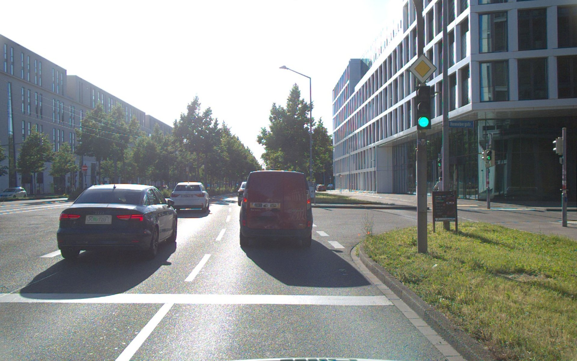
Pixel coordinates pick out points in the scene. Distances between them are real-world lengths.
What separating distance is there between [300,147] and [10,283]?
4590 centimetres

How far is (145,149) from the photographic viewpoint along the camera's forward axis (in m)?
73.1

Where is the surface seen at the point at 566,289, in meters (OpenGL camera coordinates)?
(3.44, -1.34, -6.09)

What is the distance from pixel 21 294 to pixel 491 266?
22.5 feet

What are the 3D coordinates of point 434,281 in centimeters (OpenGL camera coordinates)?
(196, -137, -674)

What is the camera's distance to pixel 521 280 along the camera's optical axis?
6715 mm

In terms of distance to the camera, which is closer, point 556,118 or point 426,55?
point 426,55

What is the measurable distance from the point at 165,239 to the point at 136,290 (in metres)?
3.78

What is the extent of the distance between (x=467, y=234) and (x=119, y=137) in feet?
159

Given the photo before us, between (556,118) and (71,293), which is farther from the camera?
(556,118)

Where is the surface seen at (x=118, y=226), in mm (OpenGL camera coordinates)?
(-3024, -798, -8391)

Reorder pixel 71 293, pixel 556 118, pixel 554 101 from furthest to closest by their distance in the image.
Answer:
1. pixel 556 118
2. pixel 554 101
3. pixel 71 293

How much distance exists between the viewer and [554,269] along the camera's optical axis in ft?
24.2

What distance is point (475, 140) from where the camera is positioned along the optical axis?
40.8 m

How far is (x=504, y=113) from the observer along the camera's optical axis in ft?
123

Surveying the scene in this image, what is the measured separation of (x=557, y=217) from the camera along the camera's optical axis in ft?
70.3

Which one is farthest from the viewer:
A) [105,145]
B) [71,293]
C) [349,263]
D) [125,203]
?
[105,145]

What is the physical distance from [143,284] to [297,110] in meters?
48.0

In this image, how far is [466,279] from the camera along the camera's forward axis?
20.4 feet

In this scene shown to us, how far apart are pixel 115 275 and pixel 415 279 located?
476cm

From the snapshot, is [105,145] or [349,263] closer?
[349,263]

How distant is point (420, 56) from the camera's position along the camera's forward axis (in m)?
9.54

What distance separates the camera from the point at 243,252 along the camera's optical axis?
1056cm
